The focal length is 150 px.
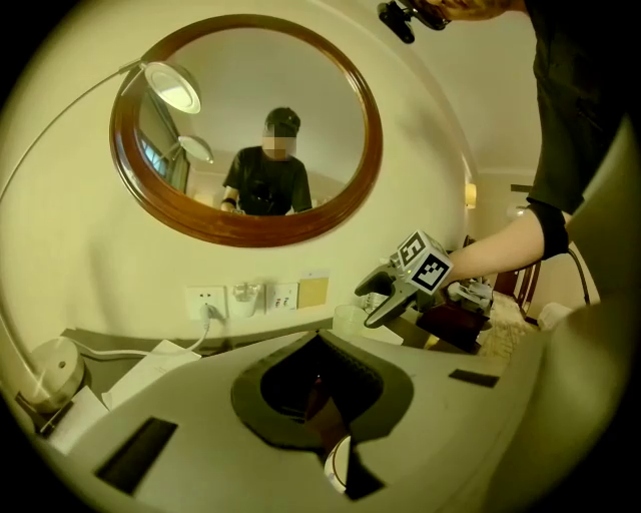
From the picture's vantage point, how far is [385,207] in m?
0.554

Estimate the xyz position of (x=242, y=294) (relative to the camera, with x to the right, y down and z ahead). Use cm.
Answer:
(-15.2, 8.5, 29.6)

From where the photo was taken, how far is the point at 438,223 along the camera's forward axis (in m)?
0.911

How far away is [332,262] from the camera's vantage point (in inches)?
18.49

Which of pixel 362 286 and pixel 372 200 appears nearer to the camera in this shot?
pixel 362 286

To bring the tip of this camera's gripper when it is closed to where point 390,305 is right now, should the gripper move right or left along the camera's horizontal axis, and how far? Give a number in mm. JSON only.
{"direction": "right", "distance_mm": 127}

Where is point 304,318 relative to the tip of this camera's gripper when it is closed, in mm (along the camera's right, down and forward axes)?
(-40, 152, 348)

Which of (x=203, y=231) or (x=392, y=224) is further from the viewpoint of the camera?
(x=392, y=224)

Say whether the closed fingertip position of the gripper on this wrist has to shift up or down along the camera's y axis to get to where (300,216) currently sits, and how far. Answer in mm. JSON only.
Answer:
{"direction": "up", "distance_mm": 145}

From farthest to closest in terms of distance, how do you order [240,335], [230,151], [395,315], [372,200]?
[372,200], [240,335], [230,151], [395,315]

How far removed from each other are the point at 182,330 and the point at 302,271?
358mm

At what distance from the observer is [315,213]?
1.266 ft

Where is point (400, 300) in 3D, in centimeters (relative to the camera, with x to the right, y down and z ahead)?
(14.8, 8.1, 23.8)

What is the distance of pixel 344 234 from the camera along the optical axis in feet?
1.554

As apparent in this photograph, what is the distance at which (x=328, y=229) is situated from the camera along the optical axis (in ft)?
1.352

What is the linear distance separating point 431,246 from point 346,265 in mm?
317

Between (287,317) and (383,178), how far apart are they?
1.965 ft

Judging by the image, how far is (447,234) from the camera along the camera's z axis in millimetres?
1083

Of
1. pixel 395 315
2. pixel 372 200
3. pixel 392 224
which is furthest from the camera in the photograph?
pixel 392 224

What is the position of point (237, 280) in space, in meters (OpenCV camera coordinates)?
(-0.186, 0.064, 0.339)

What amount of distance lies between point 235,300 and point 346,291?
36.6cm

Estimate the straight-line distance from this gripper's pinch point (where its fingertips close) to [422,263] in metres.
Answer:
0.186

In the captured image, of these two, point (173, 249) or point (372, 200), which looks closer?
point (173, 249)

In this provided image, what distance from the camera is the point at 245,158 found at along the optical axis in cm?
29.2

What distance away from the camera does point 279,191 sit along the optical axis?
0.340m

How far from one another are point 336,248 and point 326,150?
293mm

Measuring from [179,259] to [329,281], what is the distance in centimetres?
40.8
